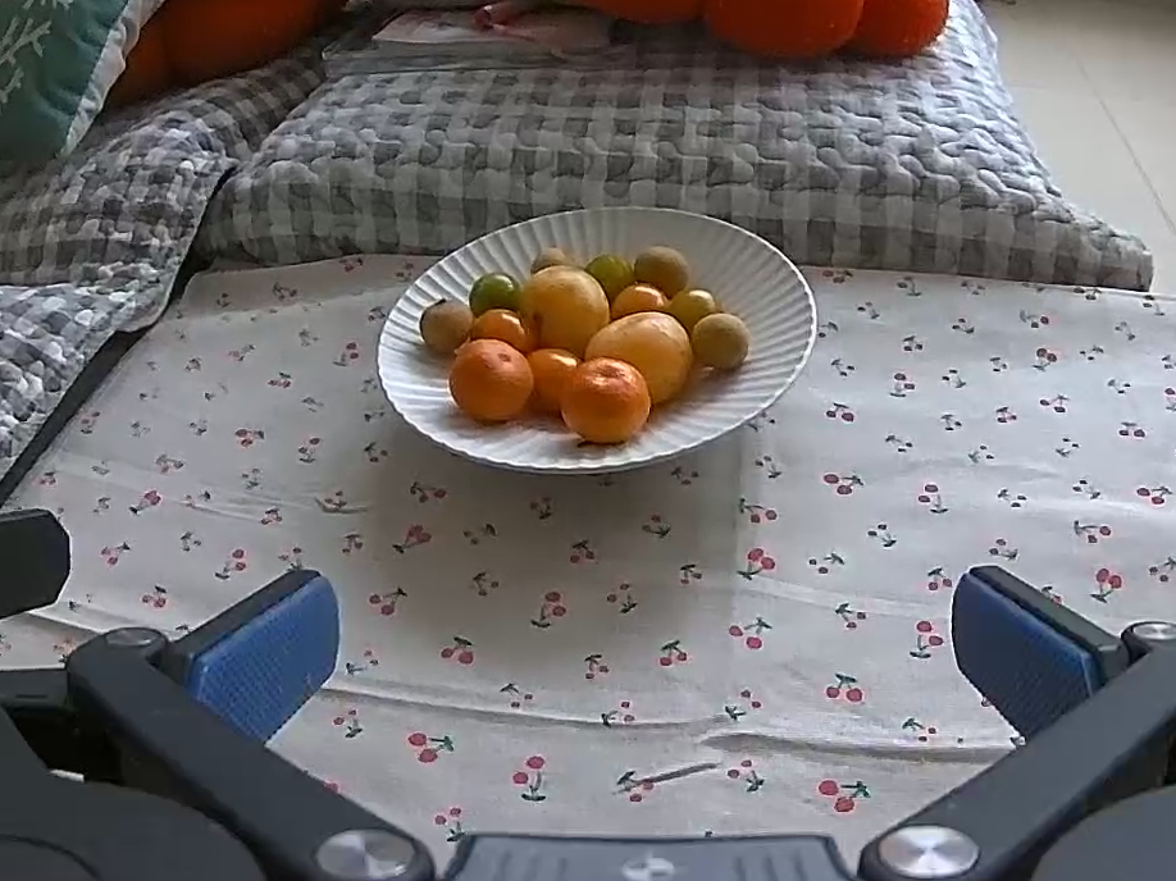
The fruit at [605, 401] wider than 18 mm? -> Yes.
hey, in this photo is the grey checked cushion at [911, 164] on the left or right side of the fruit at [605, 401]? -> Right.
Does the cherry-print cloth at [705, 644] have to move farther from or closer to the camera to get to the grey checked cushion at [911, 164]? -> Farther.
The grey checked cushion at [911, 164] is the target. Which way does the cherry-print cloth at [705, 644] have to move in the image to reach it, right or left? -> Right.
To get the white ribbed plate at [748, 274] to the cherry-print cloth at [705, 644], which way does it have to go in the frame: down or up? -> Down.
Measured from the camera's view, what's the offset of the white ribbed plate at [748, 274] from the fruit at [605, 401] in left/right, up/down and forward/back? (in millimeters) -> 71 mm right, 61 mm up and 94 mm forward.
